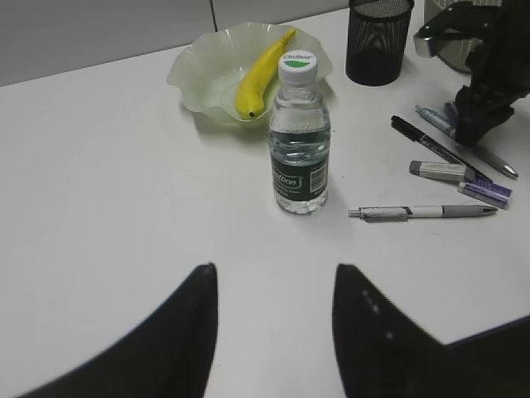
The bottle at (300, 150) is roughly 0.055 m across.
